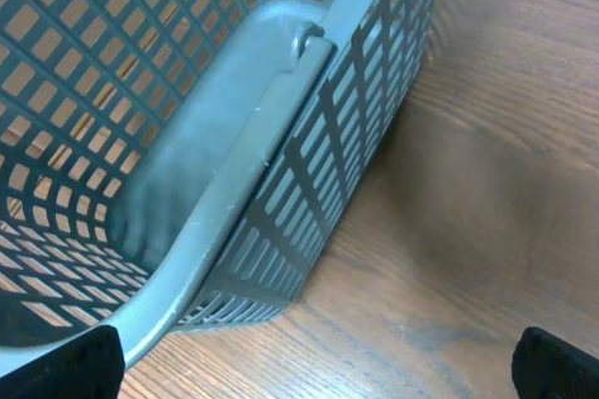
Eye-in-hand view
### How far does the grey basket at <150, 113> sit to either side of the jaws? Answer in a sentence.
I need to move sideways to line up with the grey basket at <150, 113>, and the move is 0.178 m left.

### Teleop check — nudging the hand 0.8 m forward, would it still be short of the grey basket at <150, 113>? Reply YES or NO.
NO

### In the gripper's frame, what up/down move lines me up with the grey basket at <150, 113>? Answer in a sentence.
For the arm to point straight at the grey basket at <150, 113>, its up/down shift in the gripper's frame is 0.034 m down.

